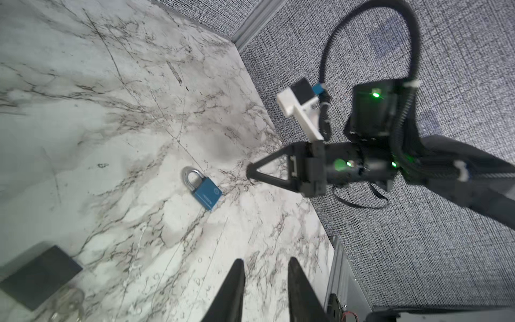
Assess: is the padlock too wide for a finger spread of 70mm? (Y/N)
N.
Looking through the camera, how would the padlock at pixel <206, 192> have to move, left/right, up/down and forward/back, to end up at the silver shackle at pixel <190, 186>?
Left: 23mm; up: 10mm; back: 3mm.
